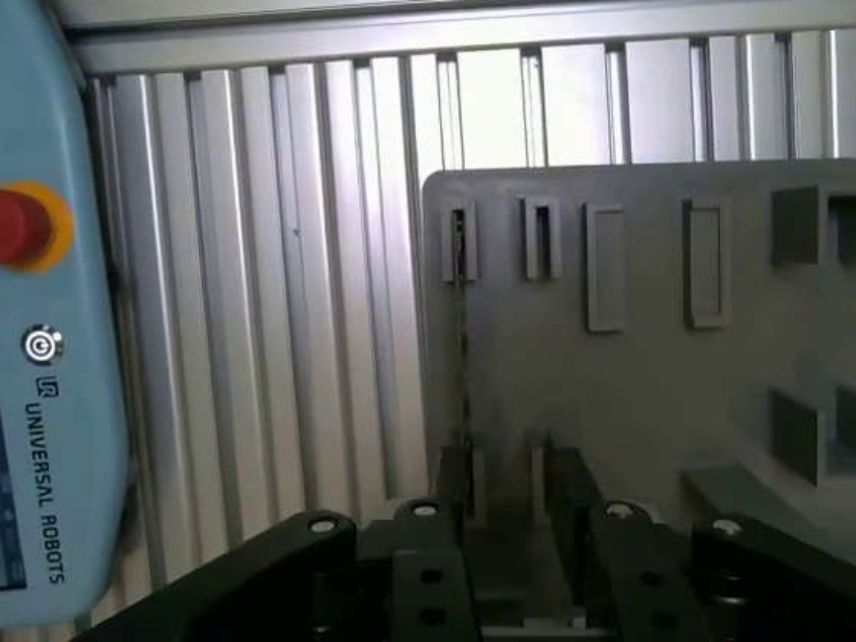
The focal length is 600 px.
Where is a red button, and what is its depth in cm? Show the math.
Location: (14, 228)
Endpoints: (13, 191), (13, 263)
Span in the image = 263 - 191 = 72 px
Actual span ≈ 2.8 cm
Depth = focal length × actual span / span in the image = 600 × 2.8 / 72 = 23.3 cm
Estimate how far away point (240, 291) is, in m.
0.288
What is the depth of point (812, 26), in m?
0.281
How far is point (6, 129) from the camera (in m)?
0.242
